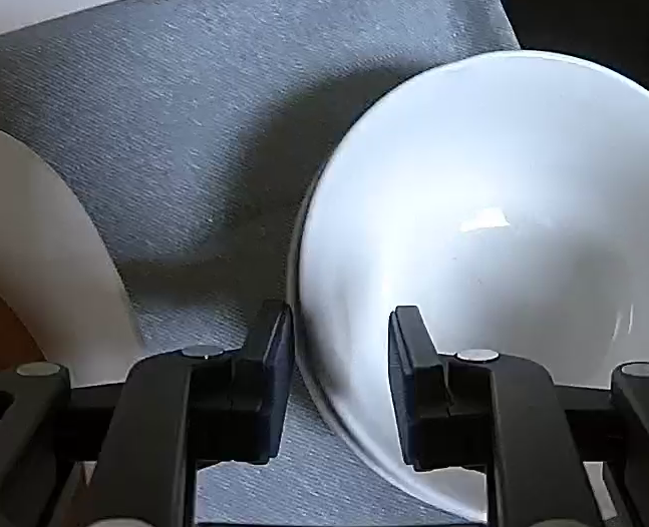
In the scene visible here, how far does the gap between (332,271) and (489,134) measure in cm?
5.7

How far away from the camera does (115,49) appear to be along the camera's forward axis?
247mm

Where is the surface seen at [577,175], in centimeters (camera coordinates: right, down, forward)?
(6.9, -2.3, 20.1)

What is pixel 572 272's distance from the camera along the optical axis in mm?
208

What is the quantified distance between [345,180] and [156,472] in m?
0.11

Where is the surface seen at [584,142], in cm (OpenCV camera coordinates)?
(7.0, -3.1, 19.6)

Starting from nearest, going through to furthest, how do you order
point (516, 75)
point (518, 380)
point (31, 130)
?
point (518, 380) < point (516, 75) < point (31, 130)

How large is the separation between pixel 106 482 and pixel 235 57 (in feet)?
0.65

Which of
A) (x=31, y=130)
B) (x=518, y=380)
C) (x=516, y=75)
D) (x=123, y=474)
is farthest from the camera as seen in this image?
(x=31, y=130)

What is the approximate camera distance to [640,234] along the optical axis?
20.0 cm

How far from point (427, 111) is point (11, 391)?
129mm

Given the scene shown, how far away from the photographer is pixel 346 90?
0.832ft

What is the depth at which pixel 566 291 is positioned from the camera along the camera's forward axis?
20.8 centimetres

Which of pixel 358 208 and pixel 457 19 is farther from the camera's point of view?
pixel 457 19

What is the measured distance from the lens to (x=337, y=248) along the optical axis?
183 mm

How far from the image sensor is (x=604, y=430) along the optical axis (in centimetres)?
9.6

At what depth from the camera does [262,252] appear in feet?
0.79

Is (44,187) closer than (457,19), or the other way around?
(44,187)

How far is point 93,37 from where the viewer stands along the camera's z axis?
0.25 metres

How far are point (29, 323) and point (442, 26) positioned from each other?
0.17m

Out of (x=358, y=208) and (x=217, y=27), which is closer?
(x=358, y=208)

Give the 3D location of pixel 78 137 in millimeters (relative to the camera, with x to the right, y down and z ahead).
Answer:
(-81, -40, 239)
